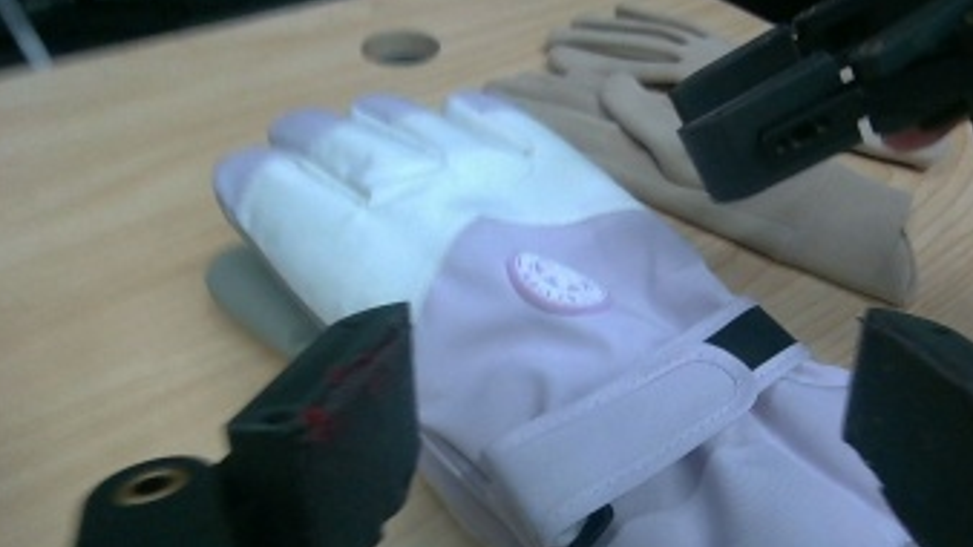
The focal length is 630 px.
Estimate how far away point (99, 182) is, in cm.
29.5
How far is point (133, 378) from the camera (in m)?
0.226
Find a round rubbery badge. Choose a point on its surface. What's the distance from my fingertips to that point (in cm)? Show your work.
Where the fingertips would meet: at (629, 367), depth ~ 11.4 cm
Round rubbery badge: at (551, 286), depth ~ 16.7 cm
Ahead = object depth - fingertip depth = 16.7 - 11.4 = 5.3 cm
Right of the fingertips ~ -1.6 cm
Down from the fingertips ~ -1.8 cm
Distance = sqrt(ahead**2 + right**2 + down**2) = sqrt(5.3**2 + (-1.6)**2 + (-1.8)**2) = 5.8 cm
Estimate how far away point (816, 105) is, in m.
0.152
